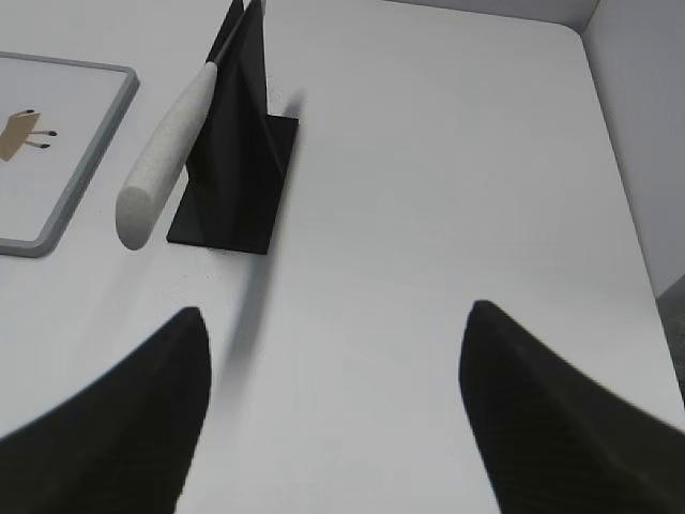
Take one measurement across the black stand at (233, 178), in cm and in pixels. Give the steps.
Actual size: about 17.2 cm
Opposite edges: (217, 248), (263, 50)
Apparent size = sqrt((263 - 217)^2 + (248 - 50)^2) = 203 px
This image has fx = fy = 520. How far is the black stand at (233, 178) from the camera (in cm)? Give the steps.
Depth = focal length * actual size / apparent size = 520 * 17.2 / 203 = 44.1 cm
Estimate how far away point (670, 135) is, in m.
0.447
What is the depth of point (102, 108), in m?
0.486
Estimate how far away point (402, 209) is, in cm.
45.1
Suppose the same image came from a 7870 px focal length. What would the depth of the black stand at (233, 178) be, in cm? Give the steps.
Depth = focal length * actual size / apparent size = 7870 * 17.2 / 203 = 666.8 cm
